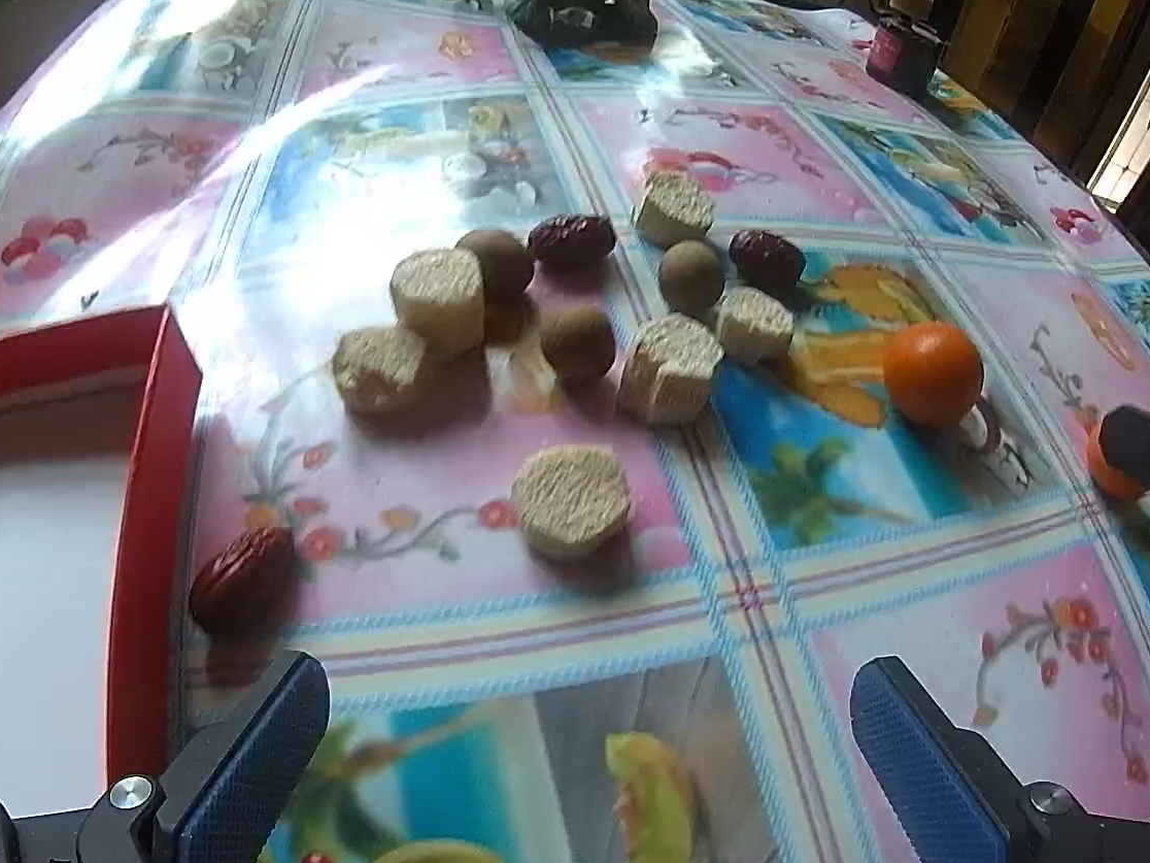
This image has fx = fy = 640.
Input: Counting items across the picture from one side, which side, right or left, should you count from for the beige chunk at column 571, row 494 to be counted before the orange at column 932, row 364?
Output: left
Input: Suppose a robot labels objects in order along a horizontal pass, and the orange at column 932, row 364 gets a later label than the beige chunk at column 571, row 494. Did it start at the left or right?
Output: left
